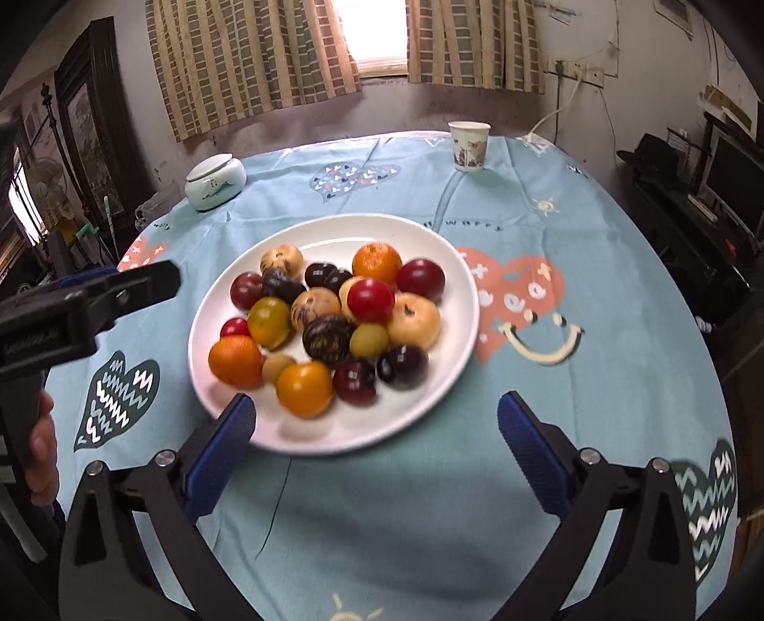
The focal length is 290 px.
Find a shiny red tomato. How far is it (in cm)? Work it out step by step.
Pixel: (370, 298)
Endpoints: (347, 298), (394, 302)
Size in the image = sqrt((394 - 347)^2 + (302 - 298)^2) = 47 px
Real size ≈ 3.3 cm
Distance from the camera = focal length * real size / size in the image = 290 * 3.3 / 47 = 20.4 cm
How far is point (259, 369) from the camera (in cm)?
20.8
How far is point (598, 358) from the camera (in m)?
0.194
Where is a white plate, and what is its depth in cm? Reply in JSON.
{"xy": [346, 428], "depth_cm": 18.7}
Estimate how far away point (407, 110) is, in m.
0.919
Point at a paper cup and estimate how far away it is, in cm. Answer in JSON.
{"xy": [468, 134], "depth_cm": 39.8}
